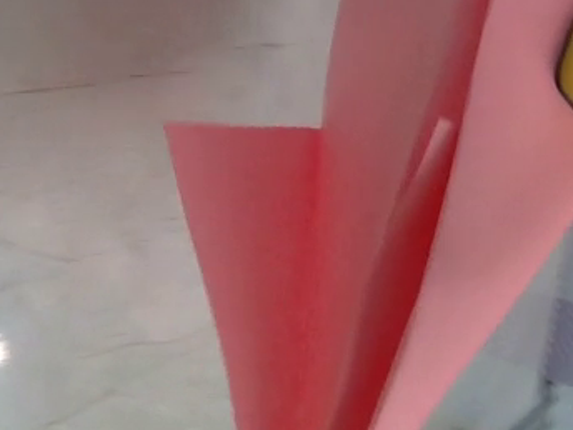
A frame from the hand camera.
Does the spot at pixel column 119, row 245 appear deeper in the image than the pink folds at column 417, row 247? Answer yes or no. Yes
